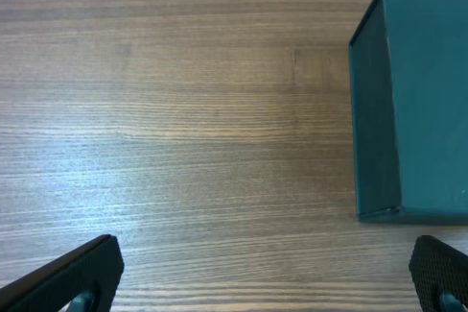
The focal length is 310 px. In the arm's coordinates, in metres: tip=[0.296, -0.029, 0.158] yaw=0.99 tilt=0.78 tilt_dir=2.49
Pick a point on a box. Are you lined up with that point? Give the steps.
Box: pixel (463, 58)
Where the gripper would land if it went straight down: (250, 246)
Error right in the image: about 0.155 m
Error up in the image: about 0.138 m
Image right, in the arm's axes = (cos(yaw), sin(yaw)) = (cos(0.99), sin(0.99)) = (0.549, 0.836)
Image up, in the arm's axes = (-sin(yaw), cos(yaw)) = (-0.836, 0.549)
Move = error right * image right + error up * image up = 0.155 * (0.549, 0.836) + 0.138 * (-0.836, 0.549) = (-0.030, 0.205) m
New position = tip + move = (0.296, -0.029) + (-0.030, 0.205) = (0.266, 0.176) m
Length of the move = sqrt((-0.030)^2 + 0.205^2) = 0.207 m
Lined up (within 0.02 m)? 0.207 >= 0.02, so no
